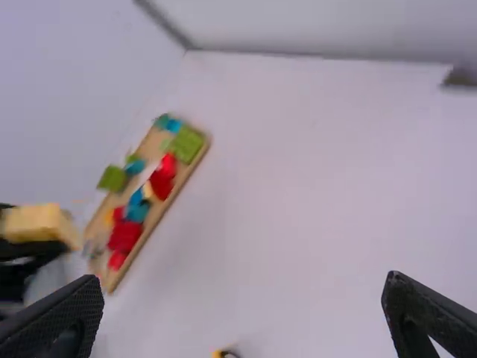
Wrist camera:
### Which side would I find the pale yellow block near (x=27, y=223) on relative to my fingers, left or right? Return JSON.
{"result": "left"}

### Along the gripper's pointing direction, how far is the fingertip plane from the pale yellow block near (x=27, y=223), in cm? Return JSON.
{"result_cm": 10.0}

